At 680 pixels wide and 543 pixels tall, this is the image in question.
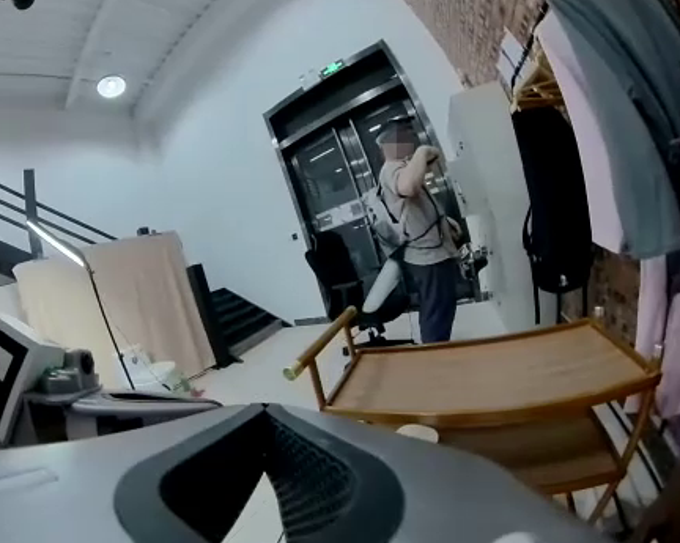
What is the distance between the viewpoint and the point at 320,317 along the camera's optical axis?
3443 millimetres

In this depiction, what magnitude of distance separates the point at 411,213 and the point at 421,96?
2.019 metres

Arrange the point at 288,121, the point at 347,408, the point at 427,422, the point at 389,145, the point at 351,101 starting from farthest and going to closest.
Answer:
the point at 288,121, the point at 351,101, the point at 389,145, the point at 347,408, the point at 427,422

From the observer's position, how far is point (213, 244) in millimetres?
3896

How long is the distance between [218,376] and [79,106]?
607.1 cm

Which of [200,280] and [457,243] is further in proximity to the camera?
[200,280]

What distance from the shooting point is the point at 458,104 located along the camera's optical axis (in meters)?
1.625

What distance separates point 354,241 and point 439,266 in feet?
6.284

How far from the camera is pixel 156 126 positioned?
12.749 feet

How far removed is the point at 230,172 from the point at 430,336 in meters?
3.675

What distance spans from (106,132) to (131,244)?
3.716 m

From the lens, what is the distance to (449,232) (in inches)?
57.06

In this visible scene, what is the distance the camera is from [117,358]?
147.0 centimetres

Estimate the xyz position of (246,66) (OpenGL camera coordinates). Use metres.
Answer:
(-1.251, 3.328, -2.993)

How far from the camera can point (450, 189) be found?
2.691 meters

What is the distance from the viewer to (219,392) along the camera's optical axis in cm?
190.2

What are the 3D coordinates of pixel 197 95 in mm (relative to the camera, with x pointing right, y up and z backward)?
(-2406, 3414, -3390)

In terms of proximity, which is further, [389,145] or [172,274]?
[172,274]

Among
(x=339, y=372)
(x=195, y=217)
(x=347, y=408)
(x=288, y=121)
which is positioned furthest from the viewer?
(x=195, y=217)

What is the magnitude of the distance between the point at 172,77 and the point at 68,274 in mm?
4784

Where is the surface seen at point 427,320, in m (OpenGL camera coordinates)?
(0.541, -0.289, -1.475)

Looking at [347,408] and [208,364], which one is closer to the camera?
[347,408]

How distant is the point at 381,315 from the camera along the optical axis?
1.747 m
